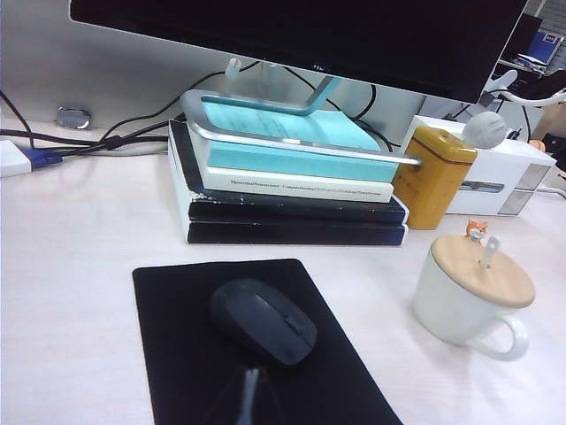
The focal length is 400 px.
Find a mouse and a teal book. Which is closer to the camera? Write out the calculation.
Mouse: pixel (263, 319), depth ≈ 32.8 cm
Teal book: pixel (288, 163), depth ≈ 47.7 cm
Comparison: 32.8 < 47.7
Closer to the camera: mouse
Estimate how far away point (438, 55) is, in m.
0.53
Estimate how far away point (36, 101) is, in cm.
56.7
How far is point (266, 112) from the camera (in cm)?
56.5
